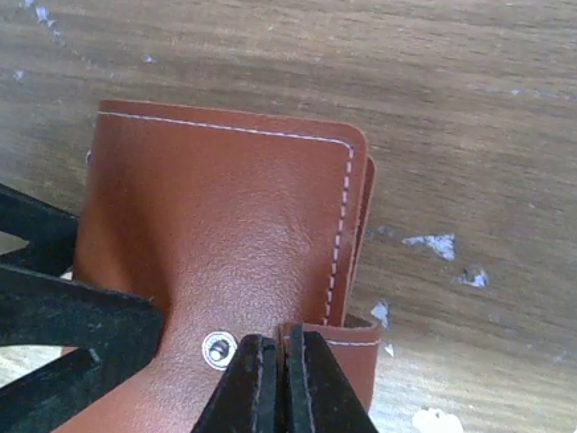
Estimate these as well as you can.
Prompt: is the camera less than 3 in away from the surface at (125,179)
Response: No.

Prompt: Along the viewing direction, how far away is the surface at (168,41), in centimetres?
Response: 14.3 cm.

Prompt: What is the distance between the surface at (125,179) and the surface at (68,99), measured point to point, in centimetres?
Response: 4.3 cm.

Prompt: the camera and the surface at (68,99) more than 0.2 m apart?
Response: No.

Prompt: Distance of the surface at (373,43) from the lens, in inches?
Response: 5.3 in.

